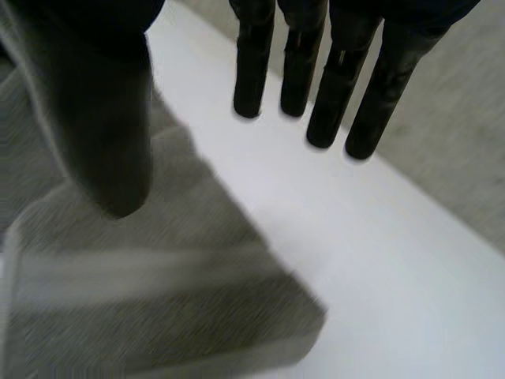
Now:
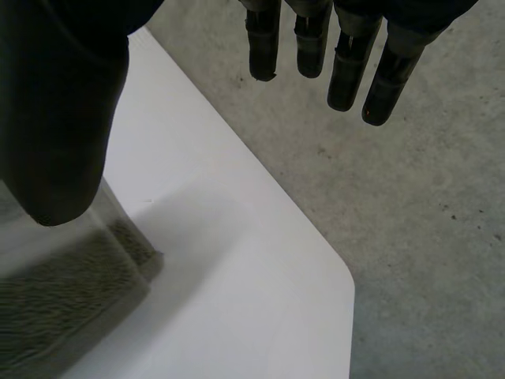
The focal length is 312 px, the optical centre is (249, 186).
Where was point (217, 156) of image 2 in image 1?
[396, 199]
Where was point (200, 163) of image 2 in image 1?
[386, 207]
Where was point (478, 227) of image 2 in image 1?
out of view
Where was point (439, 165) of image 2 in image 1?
out of view
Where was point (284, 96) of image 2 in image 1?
[449, 136]
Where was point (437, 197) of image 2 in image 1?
out of view
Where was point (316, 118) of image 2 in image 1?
[489, 150]
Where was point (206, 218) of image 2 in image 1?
[406, 254]
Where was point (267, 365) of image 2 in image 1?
out of view
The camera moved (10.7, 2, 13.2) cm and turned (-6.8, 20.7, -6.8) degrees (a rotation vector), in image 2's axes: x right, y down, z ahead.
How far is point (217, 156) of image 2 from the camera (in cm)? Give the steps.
Same point in image 1: (396, 199)
Lens distortion: small
Without the rotation = (396, 199) rotated by (6.8, -20.7, 6.8) degrees = (274, 172)
Disparity in x = 274 - 217 = 57 px
Pixels from centre = 274 - 249 = 25 px
Depth = (focal length * move right - pixels from centre * move ahead) / disparity = (312 * 10.7 - 25 * 13.2) / 57 = (3338.4 - 330) / 57 = 3008.4 / 57 = 52.8 cm
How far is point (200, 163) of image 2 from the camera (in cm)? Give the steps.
Same point in image 1: (386, 207)
Lens distortion: small
Without the rotation = (386, 207) rotated by (6.8, -20.7, 6.8) degrees = (264, 178)
Disparity in x = 264 - 200 = 64 px
Pixels from centre = 264 - 249 = 15 px
Depth = (focal length * move right - pixels from centre * move ahead) / disparity = (312 * 10.7 - 15 * 13.2) / 64 = (3338.4 - 198) / 64 = 3140.4 / 64 = 49.1 cm
